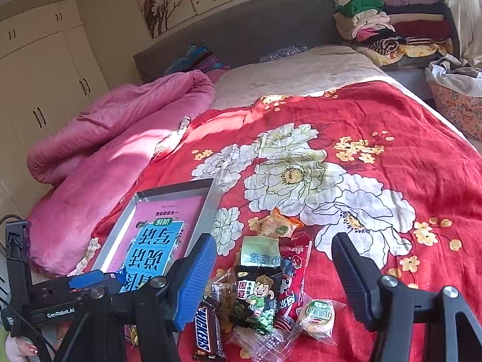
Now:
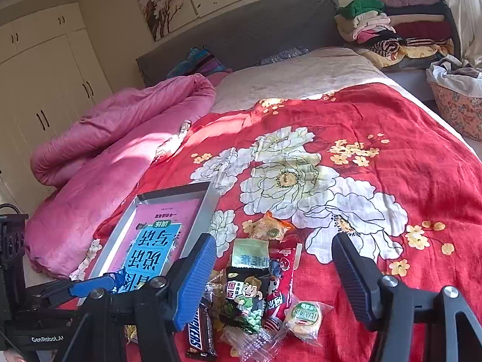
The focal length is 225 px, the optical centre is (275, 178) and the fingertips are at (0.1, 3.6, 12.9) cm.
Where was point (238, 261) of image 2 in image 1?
[247, 260]
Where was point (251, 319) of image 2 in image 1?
[263, 320]
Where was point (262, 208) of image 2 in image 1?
[268, 205]
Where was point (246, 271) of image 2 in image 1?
[257, 269]
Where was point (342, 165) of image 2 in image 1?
[348, 162]
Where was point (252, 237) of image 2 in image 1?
[261, 235]
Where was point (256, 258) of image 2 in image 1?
[266, 257]
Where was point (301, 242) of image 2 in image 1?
[311, 239]
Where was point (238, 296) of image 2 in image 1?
[250, 296]
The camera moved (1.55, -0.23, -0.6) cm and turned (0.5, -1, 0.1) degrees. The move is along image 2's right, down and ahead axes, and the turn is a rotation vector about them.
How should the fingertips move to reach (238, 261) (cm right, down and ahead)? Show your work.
Match in image 1: (247, 260)
Lens distortion: too large to triangulate
Depth ≈ 23.2 cm
Right of the camera ≈ -4.1 cm
Down from the camera ≈ 9.1 cm
From the fingertips = (right, down, depth) - fingertips = (-4.1, 9.1, 23.2) - (0.1, 3.6, 12.9) = (-4.2, 5.5, 10.3) cm
If I closed now, would that point be between the fingertips? no
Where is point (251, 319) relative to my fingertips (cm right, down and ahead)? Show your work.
Match in image 1: (263, 320)
Lens distortion: too large to triangulate
Depth ≈ 18.2 cm
Right of the camera ≈ -2.3 cm
Down from the camera ≈ 13.4 cm
From the fingertips = (right, down, depth) - fingertips = (-2.3, 13.4, 18.2) - (0.1, 3.6, 12.9) = (-2.4, 9.8, 5.3) cm
If I closed now, would that point be between the fingertips? no
